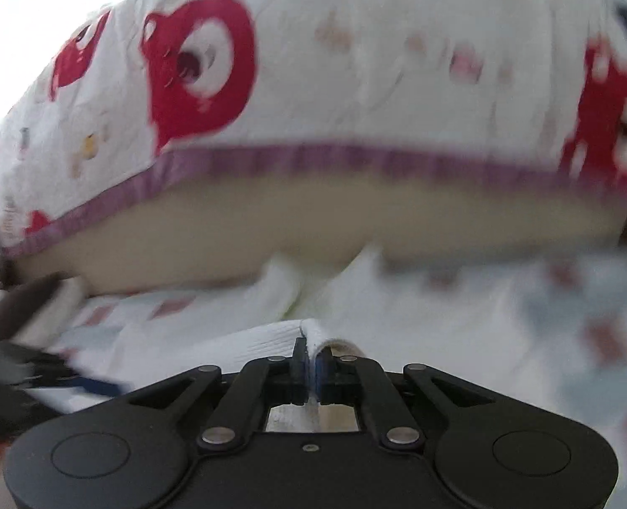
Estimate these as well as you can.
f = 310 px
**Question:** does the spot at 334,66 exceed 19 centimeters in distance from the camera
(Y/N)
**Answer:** Y

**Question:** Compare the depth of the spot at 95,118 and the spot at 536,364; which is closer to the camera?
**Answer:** spot at 536,364

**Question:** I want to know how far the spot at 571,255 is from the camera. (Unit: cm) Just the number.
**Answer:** 35.6

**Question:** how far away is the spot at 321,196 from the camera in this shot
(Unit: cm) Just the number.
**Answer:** 39.7

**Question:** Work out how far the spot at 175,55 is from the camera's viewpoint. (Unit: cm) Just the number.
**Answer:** 31.7

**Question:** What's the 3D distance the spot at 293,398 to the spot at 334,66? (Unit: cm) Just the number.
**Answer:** 34.6

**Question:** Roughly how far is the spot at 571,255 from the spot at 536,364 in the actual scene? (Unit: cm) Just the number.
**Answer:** 24.2

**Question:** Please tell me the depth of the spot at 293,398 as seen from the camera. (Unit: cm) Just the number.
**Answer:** 8.5

